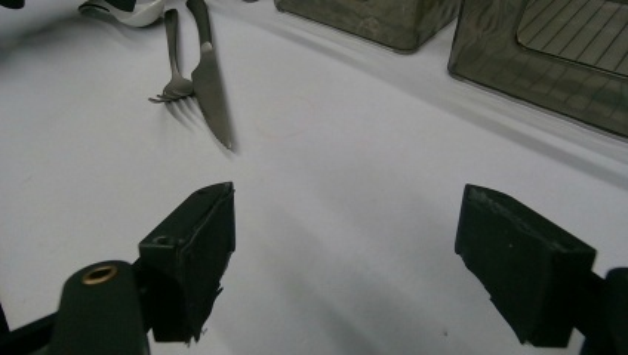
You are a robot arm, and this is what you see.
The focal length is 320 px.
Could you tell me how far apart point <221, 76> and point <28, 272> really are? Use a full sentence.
distance from point <221, 76> to point <28, 272> is roughly 16.5 centimetres
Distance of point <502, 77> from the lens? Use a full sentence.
Point <502, 77> appears at a camera distance of 18.5 centimetres.
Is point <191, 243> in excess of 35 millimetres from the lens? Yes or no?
Yes.
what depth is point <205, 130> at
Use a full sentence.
Seen from the camera, point <205, 130> lies at a depth of 20.5 centimetres.
